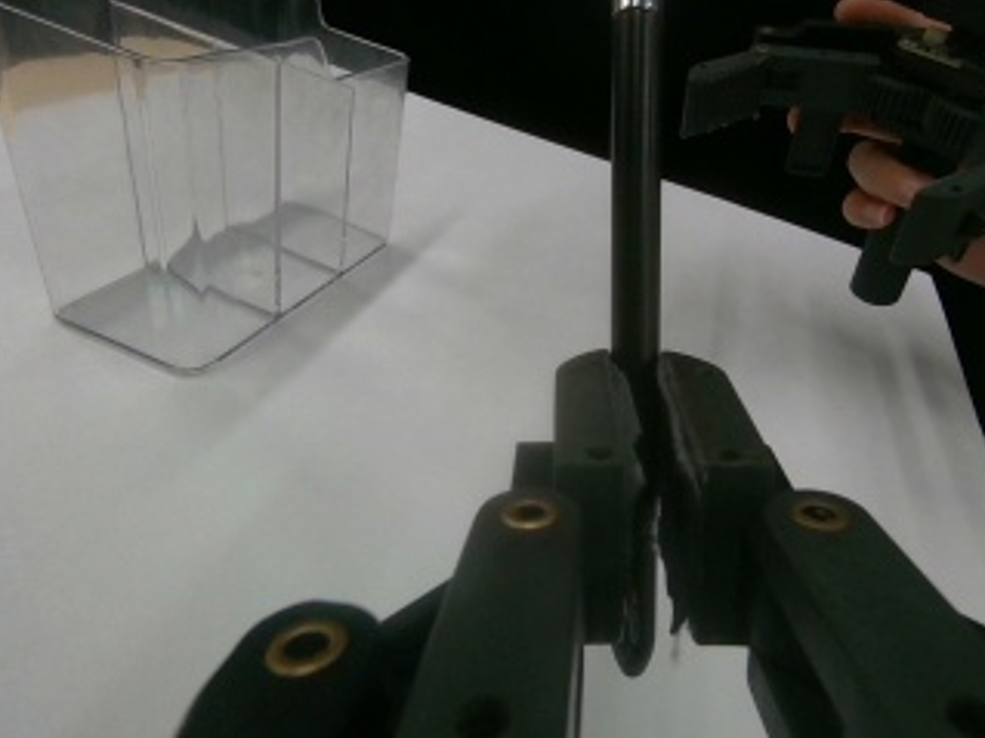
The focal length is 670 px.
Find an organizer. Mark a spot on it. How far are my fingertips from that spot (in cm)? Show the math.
Where the fingertips would meet: at (632, 406), depth: about 11.2 cm
Organizer: at (202, 112), depth: about 17.5 cm
Ahead = object depth - fingertip depth = 17.5 - 11.2 = 6.3 cm
Right of the fingertips: about -10.7 cm
Down from the fingertips: about -7.4 cm
Distance = sqrt(ahead^2 + right^2 + down^2) = sqrt(6.3^2 + (-10.7)^2 + (-7.4)^2) = 14.5 cm
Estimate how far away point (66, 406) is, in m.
0.194
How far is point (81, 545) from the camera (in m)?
0.163
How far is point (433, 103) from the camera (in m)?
0.480
